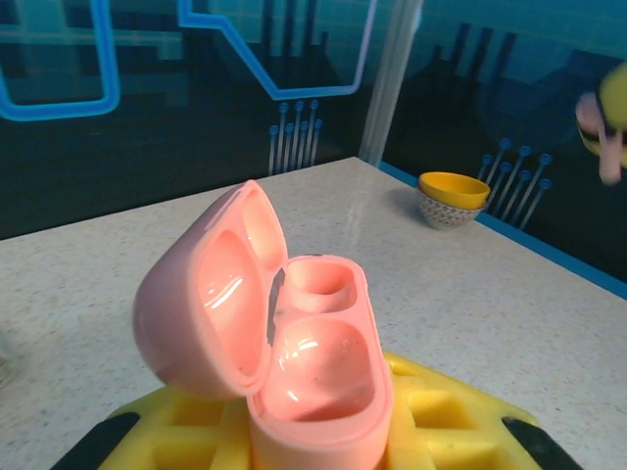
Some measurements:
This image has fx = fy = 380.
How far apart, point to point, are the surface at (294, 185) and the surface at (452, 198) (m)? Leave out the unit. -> 0.280
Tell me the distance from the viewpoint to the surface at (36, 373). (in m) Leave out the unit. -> 0.331
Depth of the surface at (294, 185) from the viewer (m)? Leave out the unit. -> 0.709
